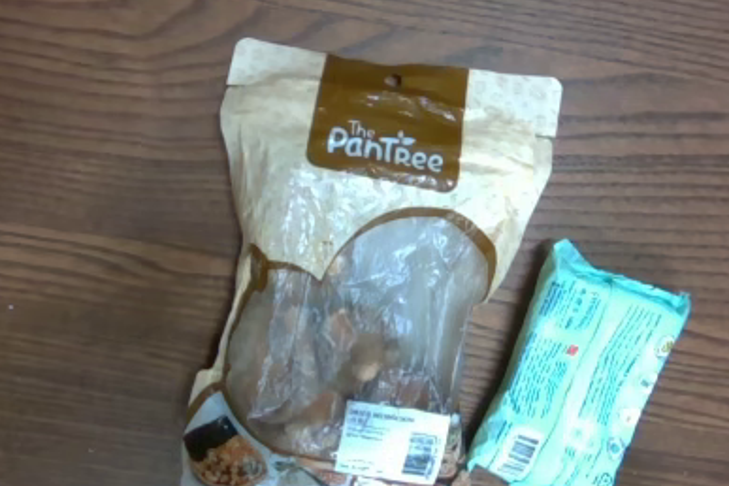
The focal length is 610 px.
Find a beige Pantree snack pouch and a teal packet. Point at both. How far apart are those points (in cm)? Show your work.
Beige Pantree snack pouch: pixel (390, 157), depth ≈ 28.0 cm
Teal packet: pixel (605, 321), depth ≈ 29.2 cm
Difference in the image plane ≈ 12.9 cm
Depth difference = 29.2 - 28.0 = 1.2 cm
Straight-line distance = sqrt(difference in the image plane^2 + depth difference^2) = sqrt(12.9^2 + 1.2^2) = 13.0 cm
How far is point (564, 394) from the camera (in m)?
0.30
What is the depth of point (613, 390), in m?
0.30
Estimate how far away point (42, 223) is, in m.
0.31
